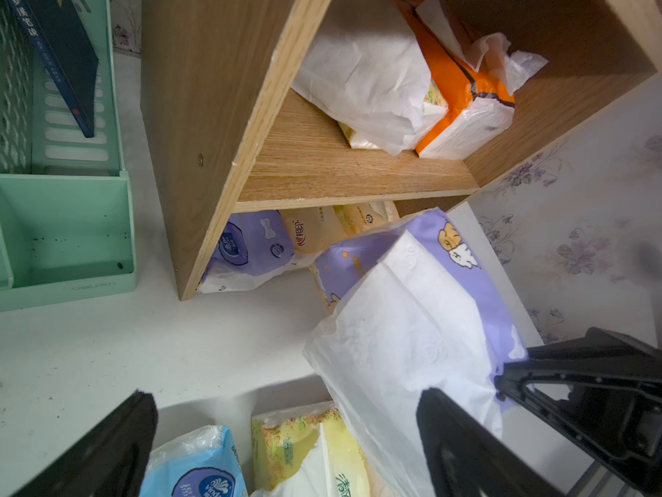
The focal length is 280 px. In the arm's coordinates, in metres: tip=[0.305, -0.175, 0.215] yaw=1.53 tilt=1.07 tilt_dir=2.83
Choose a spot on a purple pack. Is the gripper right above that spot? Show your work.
Purple pack: at (353, 256)
Where the gripper would land: (191, 415)
Offset right in the picture ~ 0.067 m
Offset up in the picture ~ 0.088 m
Picture right, in the arm's axes = (cos(yaw), sin(yaw)) = (cos(1.53), sin(1.53)) = (0.041, 0.999)
Picture up, in the arm's axes = (-sin(yaw), cos(yaw)) = (-0.999, 0.041)
Move = offset right * picture right + offset up * picture up = 0.067 * (0.041, 0.999) + 0.088 * (-0.999, 0.041) = (-0.085, 0.071) m
Goal = tip + move = (0.305, -0.175) + (-0.085, 0.071) = (0.220, -0.104) m
Distance to move = sqrt((-0.085)**2 + 0.071**2) = 0.111 m
Lined up (within 0.02 m)? 0.111 >= 0.02, so no
